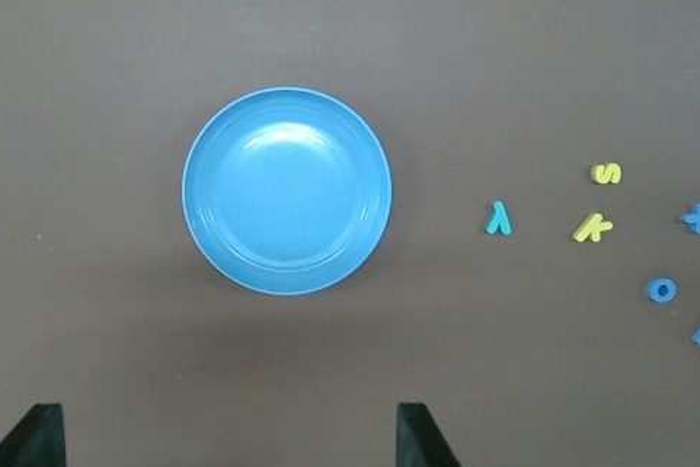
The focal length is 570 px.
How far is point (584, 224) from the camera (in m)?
0.554
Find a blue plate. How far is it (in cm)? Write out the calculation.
Position in the image: (287, 188)
Edges: (213, 264), (360, 117)
Apparent span = sqrt((360 - 213)^2 + (264 - 117)^2) = 208 px
Physical span: about 19.8 cm
Depth = focal length * physical span / apparent span = 570 * 19.8 / 208 = 54.3 cm
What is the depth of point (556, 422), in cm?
58.0
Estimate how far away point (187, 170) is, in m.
0.536
